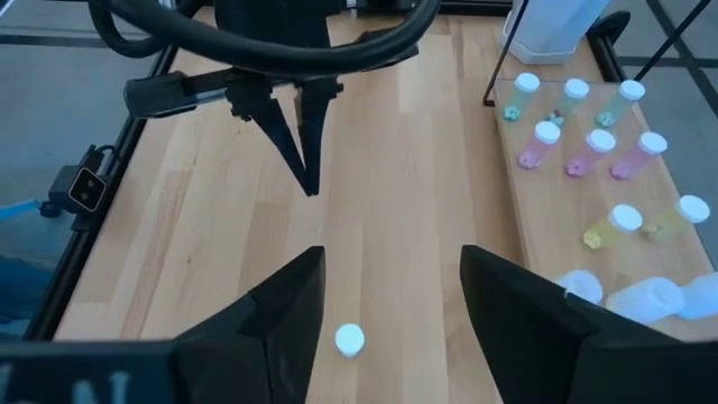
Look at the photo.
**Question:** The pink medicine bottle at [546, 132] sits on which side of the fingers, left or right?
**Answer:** right

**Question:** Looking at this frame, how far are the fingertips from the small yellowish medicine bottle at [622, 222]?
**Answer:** ~335 mm

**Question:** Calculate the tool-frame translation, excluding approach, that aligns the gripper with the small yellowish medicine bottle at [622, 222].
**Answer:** right 240 mm and down 88 mm

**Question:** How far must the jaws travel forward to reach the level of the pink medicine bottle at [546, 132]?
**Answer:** ~302 mm

